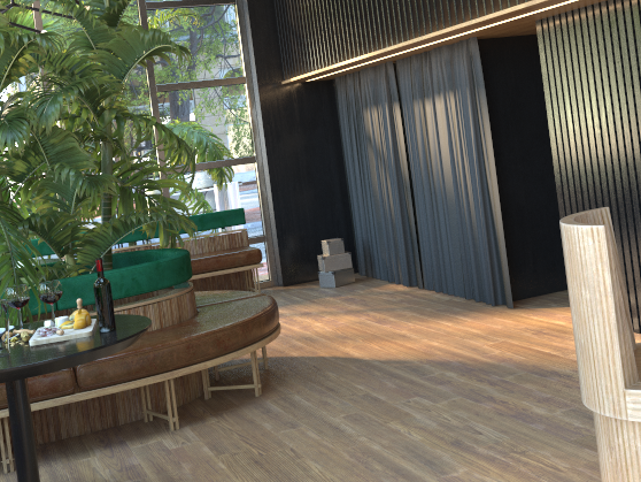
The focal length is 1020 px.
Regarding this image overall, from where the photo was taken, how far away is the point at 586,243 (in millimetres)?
2492

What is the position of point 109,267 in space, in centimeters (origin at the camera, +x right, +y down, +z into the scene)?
(-132, 16, 666)

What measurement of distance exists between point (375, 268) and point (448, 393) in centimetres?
459

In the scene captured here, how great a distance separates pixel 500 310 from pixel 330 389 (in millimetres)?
2064

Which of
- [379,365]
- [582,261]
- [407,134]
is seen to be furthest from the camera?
[407,134]

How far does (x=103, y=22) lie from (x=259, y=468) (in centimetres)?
298

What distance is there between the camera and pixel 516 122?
7740mm

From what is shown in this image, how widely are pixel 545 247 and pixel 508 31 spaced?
174cm

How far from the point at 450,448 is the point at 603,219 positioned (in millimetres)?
1983

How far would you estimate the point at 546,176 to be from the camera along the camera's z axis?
7851mm

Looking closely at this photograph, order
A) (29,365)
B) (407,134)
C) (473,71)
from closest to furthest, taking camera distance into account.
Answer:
(29,365) → (473,71) → (407,134)

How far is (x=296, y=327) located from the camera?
8073mm

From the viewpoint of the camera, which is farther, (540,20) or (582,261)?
(540,20)

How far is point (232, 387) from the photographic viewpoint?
610 centimetres

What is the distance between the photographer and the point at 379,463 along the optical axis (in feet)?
14.8

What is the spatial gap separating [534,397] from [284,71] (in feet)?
19.5

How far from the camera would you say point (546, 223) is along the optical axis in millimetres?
7866

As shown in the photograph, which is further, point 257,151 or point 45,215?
point 257,151

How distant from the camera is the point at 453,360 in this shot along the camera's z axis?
618cm

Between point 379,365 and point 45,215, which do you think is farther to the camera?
point 379,365

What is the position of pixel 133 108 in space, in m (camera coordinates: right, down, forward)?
(-1.81, -1.30, 10.10)

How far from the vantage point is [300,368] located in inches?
260

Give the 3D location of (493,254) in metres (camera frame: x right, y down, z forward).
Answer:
(1.31, 0.11, 7.69)
